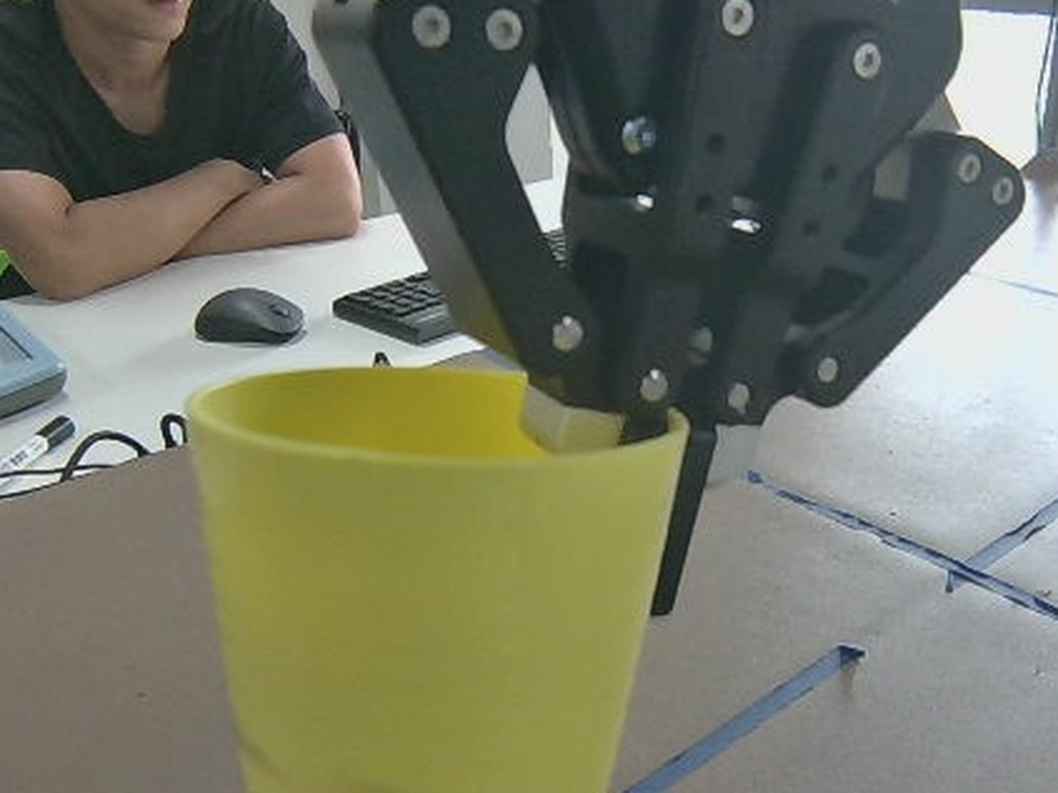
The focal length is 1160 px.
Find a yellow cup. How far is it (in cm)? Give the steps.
Position in the image: (433, 581)
Edge pixels: (223, 654), (639, 654)
Size in the image = 639 - 223 = 416 px
Actual size ≈ 7.4 cm
Depth = focal length · actual size / size in the image = 1160 · 7.4 / 416 = 20.6 cm
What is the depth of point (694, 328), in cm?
20.7
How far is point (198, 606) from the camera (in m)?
0.540
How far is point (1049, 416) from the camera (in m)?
0.722
